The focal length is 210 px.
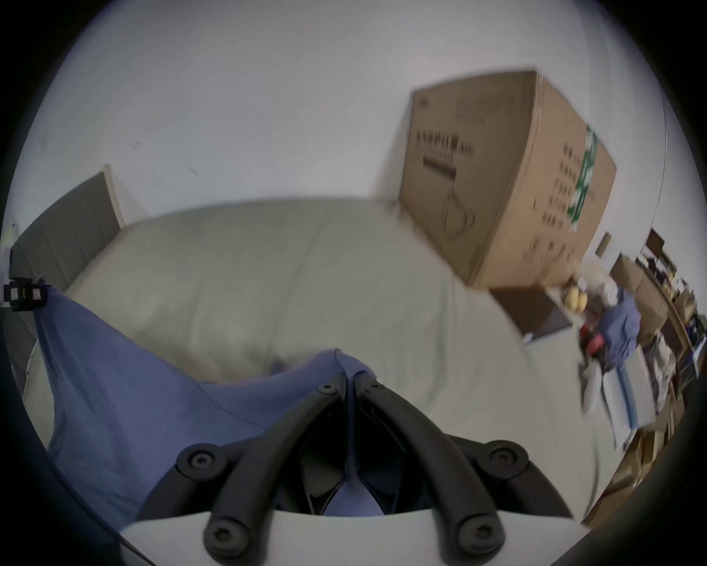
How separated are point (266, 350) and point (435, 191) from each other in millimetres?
583

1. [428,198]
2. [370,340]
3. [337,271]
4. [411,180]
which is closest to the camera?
[370,340]

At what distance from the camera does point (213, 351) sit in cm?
26.3

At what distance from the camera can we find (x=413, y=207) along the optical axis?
0.711 meters

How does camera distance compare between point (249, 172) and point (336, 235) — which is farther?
point (249, 172)

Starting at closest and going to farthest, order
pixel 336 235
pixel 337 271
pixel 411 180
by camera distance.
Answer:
pixel 337 271 < pixel 336 235 < pixel 411 180

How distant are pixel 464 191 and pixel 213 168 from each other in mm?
915

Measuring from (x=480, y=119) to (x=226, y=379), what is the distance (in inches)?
25.99

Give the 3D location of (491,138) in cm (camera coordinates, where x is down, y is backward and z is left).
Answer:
(-28.9, -29.1, -27.5)

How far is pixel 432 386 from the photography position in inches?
10.22

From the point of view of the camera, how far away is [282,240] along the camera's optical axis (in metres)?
0.513

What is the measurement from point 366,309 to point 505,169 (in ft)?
1.209

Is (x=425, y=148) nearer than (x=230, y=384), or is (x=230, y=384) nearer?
(x=230, y=384)

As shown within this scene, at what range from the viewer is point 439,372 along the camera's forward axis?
0.277m

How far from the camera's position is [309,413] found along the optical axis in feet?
0.225

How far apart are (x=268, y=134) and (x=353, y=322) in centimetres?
76.5

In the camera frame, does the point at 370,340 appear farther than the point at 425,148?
No

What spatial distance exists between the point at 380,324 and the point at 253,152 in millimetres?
793

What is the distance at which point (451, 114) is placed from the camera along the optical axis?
39.3 cm

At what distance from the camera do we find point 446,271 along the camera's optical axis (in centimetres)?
47.7

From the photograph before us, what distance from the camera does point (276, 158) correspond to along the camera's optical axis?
2.278ft

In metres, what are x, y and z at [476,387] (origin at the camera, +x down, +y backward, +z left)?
(0.157, -0.256, -0.185)

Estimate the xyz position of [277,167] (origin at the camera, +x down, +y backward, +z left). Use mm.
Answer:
(-463, -719, 305)
